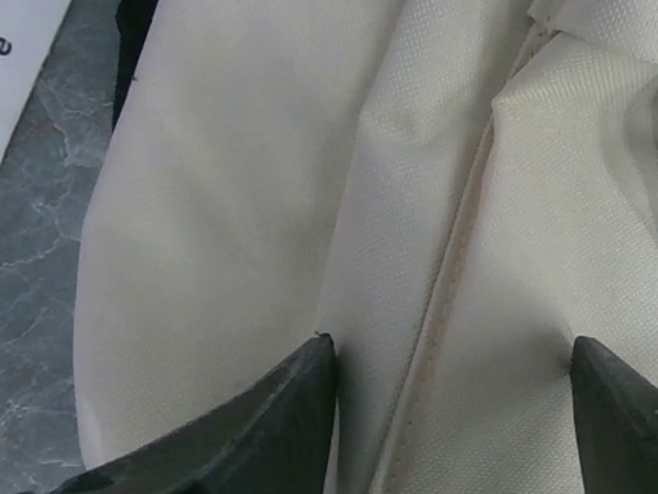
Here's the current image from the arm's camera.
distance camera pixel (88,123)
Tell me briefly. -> The distance from the camera to pixel (88,123) is 221 millimetres.
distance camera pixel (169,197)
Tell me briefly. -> The distance from the camera to pixel (169,197) is 171 millimetres.
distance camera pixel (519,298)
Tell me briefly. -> The distance from the camera to pixel (519,298) is 137 millimetres.
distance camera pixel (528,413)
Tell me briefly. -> The distance from the camera to pixel (528,413) is 139 millimetres.
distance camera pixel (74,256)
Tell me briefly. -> The distance from the camera to pixel (74,256) is 232 millimetres.
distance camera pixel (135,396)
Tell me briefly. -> The distance from the camera to pixel (135,396) is 179 millimetres.
